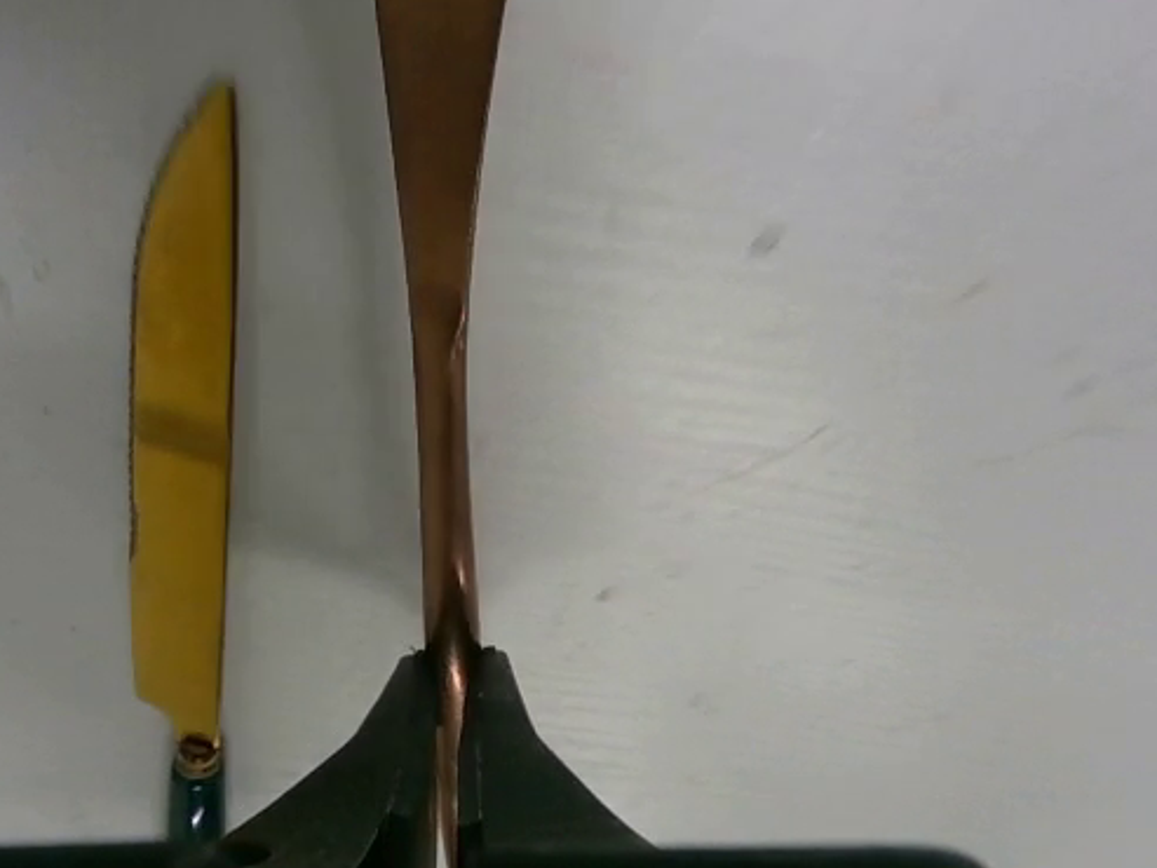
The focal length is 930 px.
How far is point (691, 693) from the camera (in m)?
0.18
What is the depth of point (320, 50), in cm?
11.1
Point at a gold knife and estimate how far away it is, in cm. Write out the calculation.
Position in the image: (184, 270)
Edge pixels: (132, 460), (228, 462)
Apparent size = √((228 − 132)² + (462 − 460)²) = 96 px
True size ≈ 1.4 cm
Distance from the camera = focal length × true size ÷ apparent size = 930 × 1.4 ÷ 96 = 13.6 cm
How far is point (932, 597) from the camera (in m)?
0.17
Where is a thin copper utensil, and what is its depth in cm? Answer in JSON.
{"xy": [437, 31], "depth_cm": 10.9}
